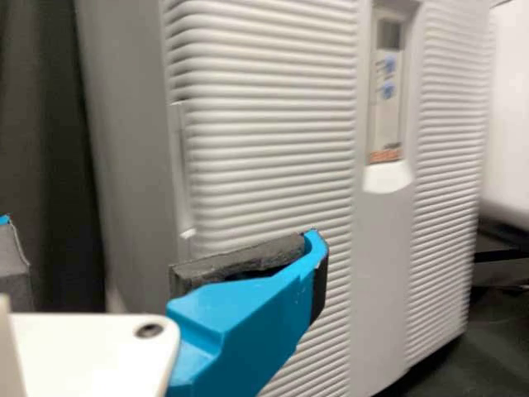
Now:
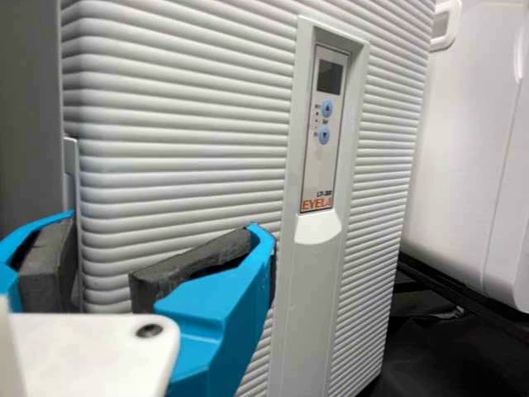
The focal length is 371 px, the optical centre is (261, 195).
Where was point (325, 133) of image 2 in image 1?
[388, 89]
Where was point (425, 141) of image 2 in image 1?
[496, 96]
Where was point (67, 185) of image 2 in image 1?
[175, 142]
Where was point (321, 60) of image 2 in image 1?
[380, 21]
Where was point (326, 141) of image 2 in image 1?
[390, 96]
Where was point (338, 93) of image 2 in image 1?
[398, 49]
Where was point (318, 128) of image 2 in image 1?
[380, 84]
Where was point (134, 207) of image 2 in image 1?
[227, 153]
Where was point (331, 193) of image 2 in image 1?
[399, 145]
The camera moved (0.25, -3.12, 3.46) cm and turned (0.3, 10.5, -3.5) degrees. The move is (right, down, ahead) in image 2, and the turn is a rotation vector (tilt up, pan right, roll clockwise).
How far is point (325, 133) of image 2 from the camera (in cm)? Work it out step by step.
In image 1: (388, 89)
Lens distortion: small
Without the rotation = (388, 89) rotated by (-0.3, -10.5, 3.5) degrees = (321, 101)
Parallax in y = 101 - 133 = -32 px
Pixels from centre = 101 - 195 = -94 px
Depth = (focal length * move down - pixels from centre * move ahead) / parallax = (371 * (-3.12) - (-94) * 3.46) / (-32) = (-1157.52 - (-325.24)) / (-32) = -832.28 / (-32) = 26.0 cm
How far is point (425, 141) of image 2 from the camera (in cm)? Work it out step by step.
In image 1: (496, 96)
Lens distortion: small
Without the rotation = (496, 96) rotated by (-0.3, -10.5, 3.5) degrees = (414, 118)
Parallax in y = 118 - 141 = -23 px
Pixels from centre = 118 - 195 = -77 px
Depth = (focal length * move down - pixels from centre * move ahead) / parallax = (371 * (-3.12) - (-77) * 3.46) / (-23) = (-1157.52 - (-266.42)) / (-23) = -891.1 / (-23) = 38.7 cm
